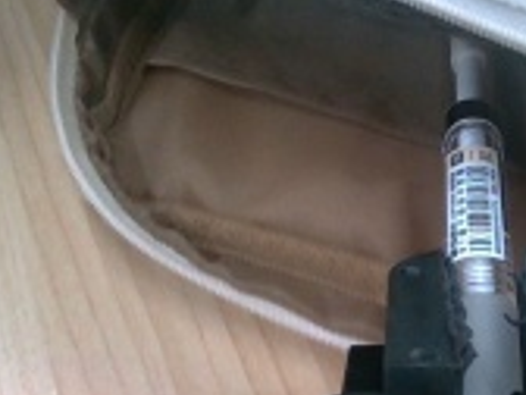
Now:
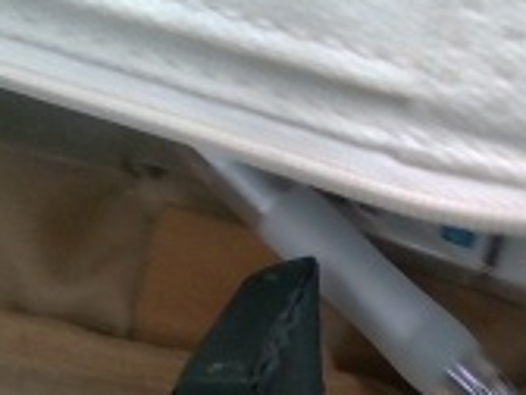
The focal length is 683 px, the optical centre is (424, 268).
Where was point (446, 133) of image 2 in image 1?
out of view
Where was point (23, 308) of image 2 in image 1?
hidden
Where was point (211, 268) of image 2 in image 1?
out of view
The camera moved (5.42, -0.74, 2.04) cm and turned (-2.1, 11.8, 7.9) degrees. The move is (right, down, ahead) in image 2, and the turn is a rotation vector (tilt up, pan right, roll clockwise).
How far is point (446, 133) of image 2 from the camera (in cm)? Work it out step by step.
In image 1: out of view, so can't triangulate
Estimated depth ≈ 6.7 cm
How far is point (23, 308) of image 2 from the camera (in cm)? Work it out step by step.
In image 1: hidden, so can't triangulate
Estimated depth ≈ 11.7 cm
